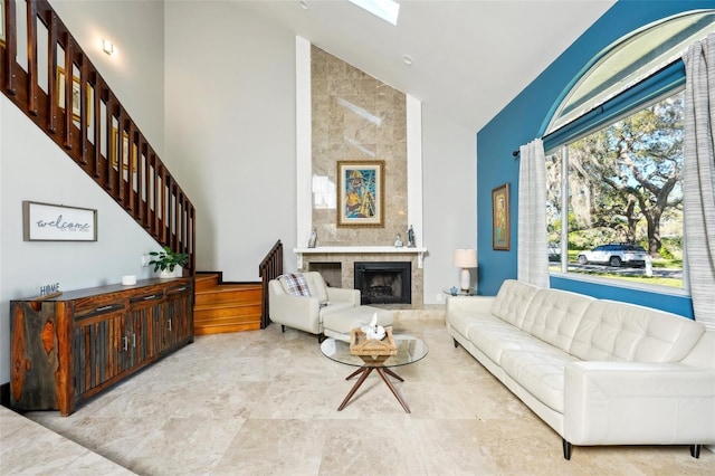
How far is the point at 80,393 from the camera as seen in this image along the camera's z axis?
2.52 m

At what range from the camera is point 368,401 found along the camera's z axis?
8.64ft

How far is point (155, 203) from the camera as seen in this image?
13.9 ft

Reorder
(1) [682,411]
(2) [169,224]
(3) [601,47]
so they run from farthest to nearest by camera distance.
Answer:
(2) [169,224]
(3) [601,47]
(1) [682,411]

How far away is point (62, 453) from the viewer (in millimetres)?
1860

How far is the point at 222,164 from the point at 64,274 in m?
3.45

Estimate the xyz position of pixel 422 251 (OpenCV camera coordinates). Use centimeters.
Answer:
(109, 23, 574)

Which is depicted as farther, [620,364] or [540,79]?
[540,79]

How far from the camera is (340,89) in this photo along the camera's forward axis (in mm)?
5965

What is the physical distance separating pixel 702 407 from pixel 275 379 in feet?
9.49

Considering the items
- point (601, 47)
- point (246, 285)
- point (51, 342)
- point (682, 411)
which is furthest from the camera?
point (246, 285)

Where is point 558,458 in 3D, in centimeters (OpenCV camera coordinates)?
(114, 126, 195)

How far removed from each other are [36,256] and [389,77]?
16.6 feet

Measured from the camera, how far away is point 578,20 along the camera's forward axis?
2.92 m

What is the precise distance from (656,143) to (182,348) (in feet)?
16.1

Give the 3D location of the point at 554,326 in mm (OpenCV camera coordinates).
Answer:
(1656, 746, 2877)

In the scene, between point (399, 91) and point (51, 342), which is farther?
point (399, 91)

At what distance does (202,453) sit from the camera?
200 cm

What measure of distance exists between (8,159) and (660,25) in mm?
4742

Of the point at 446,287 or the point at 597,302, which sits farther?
the point at 446,287

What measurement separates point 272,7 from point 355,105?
77.6 inches

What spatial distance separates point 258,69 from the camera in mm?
6023

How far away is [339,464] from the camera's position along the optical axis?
1.89 metres
